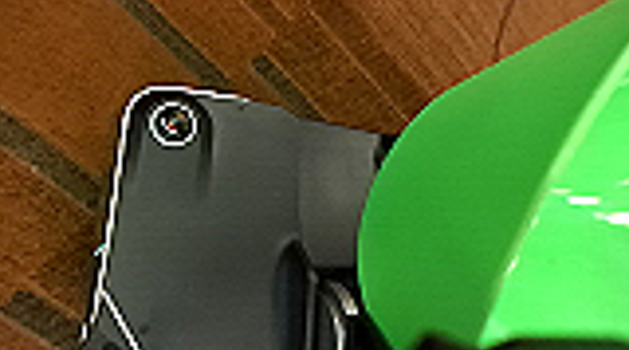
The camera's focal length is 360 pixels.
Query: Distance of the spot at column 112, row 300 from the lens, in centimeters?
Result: 38.9
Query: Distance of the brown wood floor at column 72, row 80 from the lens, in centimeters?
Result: 66.0
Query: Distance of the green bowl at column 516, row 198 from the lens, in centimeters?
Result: 11.4
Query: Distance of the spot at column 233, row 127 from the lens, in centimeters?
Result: 49.3
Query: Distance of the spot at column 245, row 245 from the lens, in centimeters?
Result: 46.4
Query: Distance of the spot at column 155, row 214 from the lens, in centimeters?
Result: 43.0
